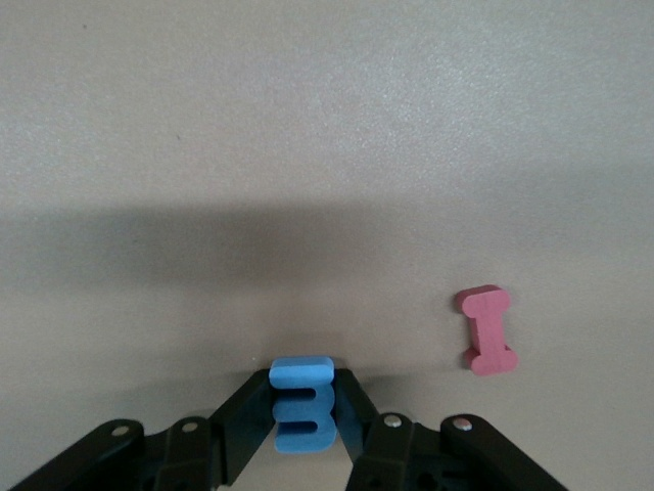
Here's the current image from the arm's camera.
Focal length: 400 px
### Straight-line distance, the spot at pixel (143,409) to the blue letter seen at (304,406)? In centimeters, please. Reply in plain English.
It's about 6.5 centimetres.

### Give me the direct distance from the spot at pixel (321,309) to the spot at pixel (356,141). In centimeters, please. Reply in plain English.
About 6.2 centimetres apart.

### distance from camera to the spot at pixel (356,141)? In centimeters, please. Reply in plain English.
The camera is 13.6 centimetres from the spot at pixel (356,141).

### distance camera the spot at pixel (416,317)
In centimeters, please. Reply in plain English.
14.8 centimetres from the camera.

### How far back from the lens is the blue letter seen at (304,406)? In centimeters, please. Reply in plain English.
Around 14.3 centimetres.

